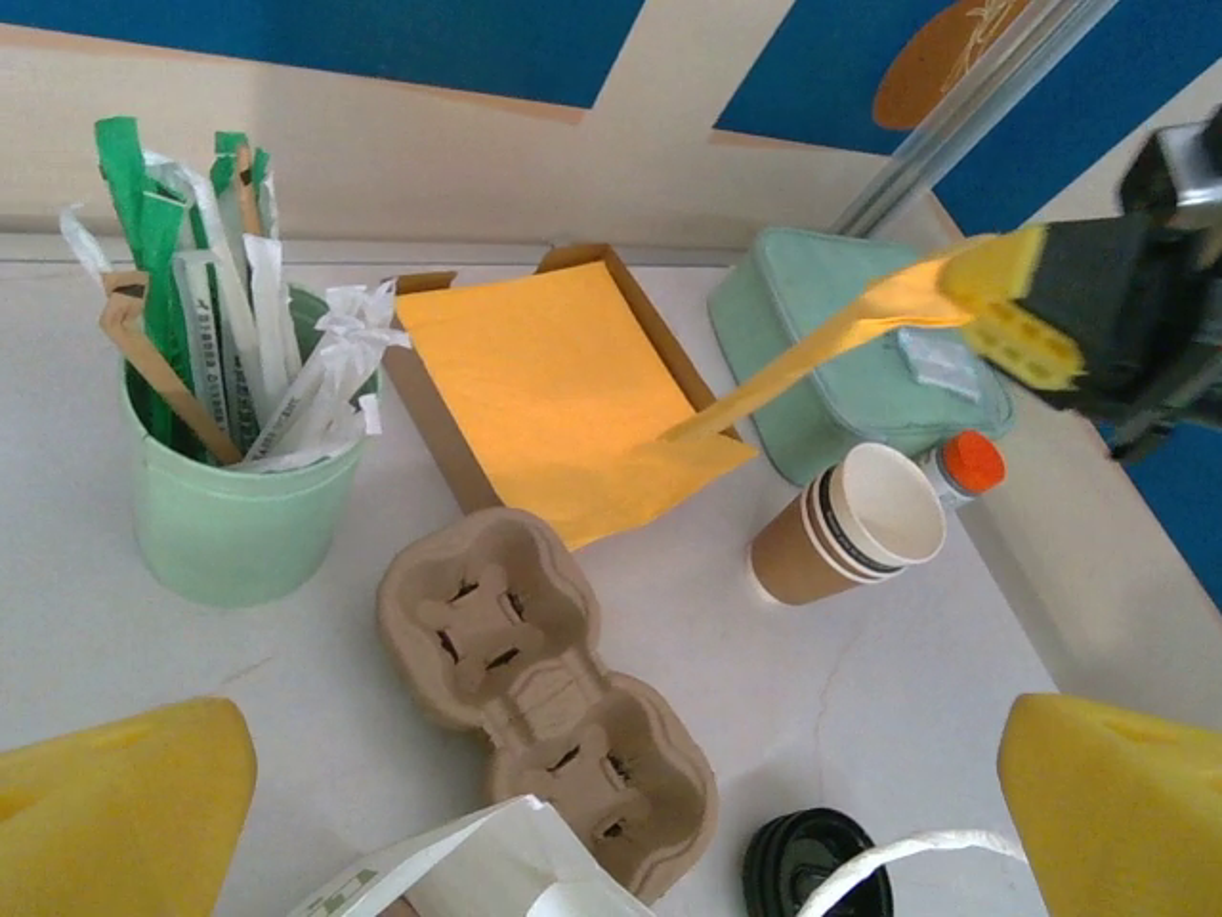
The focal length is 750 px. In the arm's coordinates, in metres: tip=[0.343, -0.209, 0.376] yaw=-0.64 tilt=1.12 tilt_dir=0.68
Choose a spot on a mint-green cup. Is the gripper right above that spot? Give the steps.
Mint-green cup: at (231, 539)
Spot straight below the gripper: (421, 847)
Gap right in the picture: about -0.068 m
Gap up in the picture: about 0.141 m
Picture right, in the arm's axes = (cos(yaw), sin(yaw)) = (cos(-0.64), sin(-0.64)) = (0.802, -0.597)
Picture up, in the arm's axes = (-sin(yaw), cos(yaw)) = (0.597, 0.802)
Move = gap right * picture right + gap up * picture up = -0.068 * (0.802, -0.597) + 0.141 * (0.597, 0.802) = (0.030, 0.154) m
Goal = tip + move = (0.343, -0.209) + (0.030, 0.154) = (0.373, -0.055) m
Length of the move = sqrt(0.030^2 + 0.154^2) = 0.157 m
Lined up (within 0.02 m)? 0.157 >= 0.02, so no
